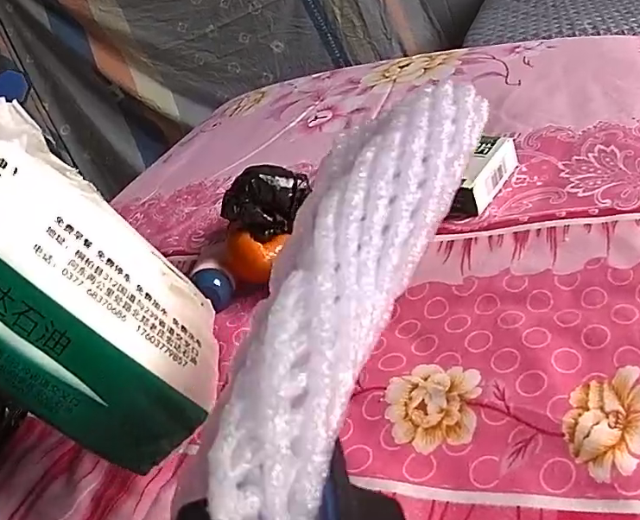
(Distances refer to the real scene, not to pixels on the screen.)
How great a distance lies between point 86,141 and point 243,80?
0.864 meters

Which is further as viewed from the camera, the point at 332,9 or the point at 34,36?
the point at 34,36

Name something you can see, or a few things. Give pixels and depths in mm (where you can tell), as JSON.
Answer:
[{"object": "green-and-white tissue pack", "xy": [24, 290], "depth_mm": 149}, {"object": "white foam net sleeve", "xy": [354, 255]}]

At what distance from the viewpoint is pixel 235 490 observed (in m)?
0.089

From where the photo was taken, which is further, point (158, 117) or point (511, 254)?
point (158, 117)

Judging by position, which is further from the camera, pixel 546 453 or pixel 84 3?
pixel 84 3

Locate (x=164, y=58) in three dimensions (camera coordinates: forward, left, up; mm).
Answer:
(1730, 532, 725)

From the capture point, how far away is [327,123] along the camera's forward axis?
0.578m

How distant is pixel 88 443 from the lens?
172 millimetres

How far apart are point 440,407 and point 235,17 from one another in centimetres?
160.0

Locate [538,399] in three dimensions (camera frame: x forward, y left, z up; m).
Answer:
(0.207, -0.094, -0.057)

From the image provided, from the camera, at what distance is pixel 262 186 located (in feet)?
1.145

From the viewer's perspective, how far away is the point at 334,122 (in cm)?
57.2

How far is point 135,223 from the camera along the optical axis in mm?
568

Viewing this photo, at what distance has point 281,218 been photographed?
356 millimetres

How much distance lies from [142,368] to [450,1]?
1.967 m

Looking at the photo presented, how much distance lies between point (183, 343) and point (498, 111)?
1.228 feet

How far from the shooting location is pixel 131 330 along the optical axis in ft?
0.560
